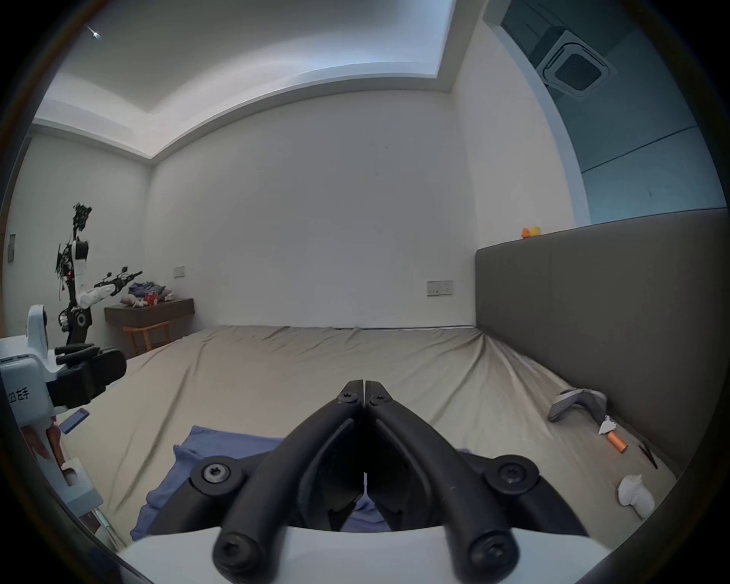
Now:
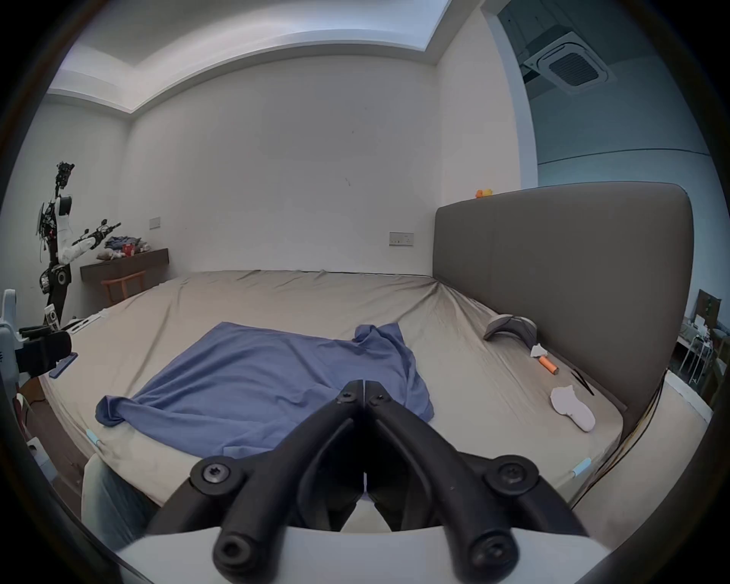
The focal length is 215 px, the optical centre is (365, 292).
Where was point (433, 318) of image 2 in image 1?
[488, 394]
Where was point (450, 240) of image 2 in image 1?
[496, 288]
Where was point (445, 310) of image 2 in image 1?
[500, 380]
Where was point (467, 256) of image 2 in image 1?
[518, 307]
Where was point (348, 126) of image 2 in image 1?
[373, 167]
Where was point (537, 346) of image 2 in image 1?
[606, 420]
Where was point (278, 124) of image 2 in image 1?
[298, 169]
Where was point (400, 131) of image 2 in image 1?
[428, 167]
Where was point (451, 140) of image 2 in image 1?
[483, 172]
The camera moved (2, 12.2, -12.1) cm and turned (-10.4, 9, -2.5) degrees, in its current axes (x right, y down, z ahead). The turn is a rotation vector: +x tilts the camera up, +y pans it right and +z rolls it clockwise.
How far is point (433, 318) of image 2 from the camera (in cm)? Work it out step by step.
Match in image 1: (488, 394)
Lens distortion: too large to triangulate
Depth by eye ≈ 76.0 cm
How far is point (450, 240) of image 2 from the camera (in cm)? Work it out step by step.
Match in image 1: (496, 288)
Lens distortion: too large to triangulate
Depth by eye ≈ 120.0 cm
